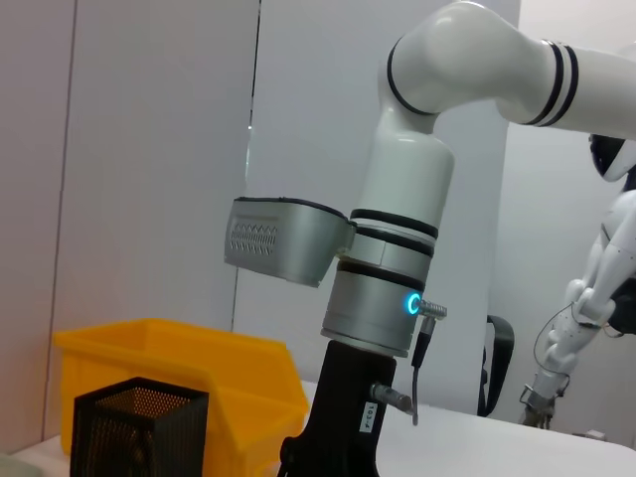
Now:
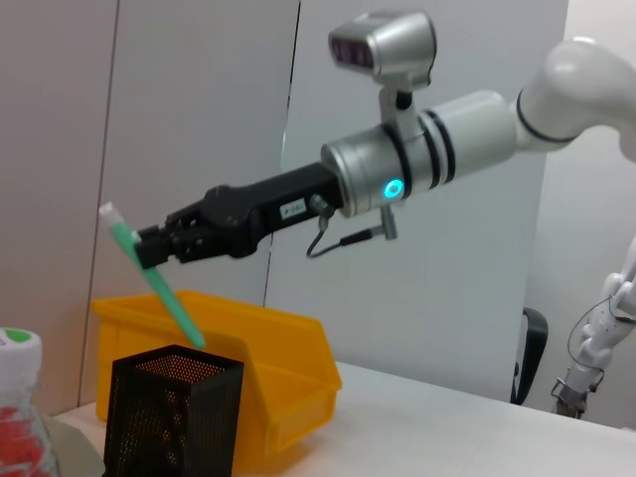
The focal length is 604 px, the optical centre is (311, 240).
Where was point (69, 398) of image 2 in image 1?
[31, 433]
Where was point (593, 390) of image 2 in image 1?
[561, 394]
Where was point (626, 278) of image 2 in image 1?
[587, 285]
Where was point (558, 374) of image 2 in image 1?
[526, 381]
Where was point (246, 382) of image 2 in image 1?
[212, 411]
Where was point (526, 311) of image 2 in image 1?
[491, 319]
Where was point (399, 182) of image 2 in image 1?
moved
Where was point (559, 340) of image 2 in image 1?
[526, 346]
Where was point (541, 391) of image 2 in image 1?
[510, 397]
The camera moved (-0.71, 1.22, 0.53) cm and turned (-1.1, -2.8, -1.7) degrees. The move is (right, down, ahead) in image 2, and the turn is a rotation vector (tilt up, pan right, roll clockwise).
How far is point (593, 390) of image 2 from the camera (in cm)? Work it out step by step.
In image 1: (561, 394)
Lens distortion: small
With the camera's turn undone = (561, 394) rotated by (1.1, 2.8, 1.7) degrees = (590, 393)
Parallax in x = 590 - 593 = -3 px, too small to triangulate
Estimated depth ≈ 194.5 cm
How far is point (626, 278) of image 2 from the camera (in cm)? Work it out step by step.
In image 1: (587, 285)
Lens distortion: small
With the camera's turn undone = (587, 285) rotated by (1.1, 2.8, 1.7) degrees = (622, 283)
Parallax in y = 283 - 278 = 5 px, too small to triangulate
Estimated depth ≈ 192.5 cm
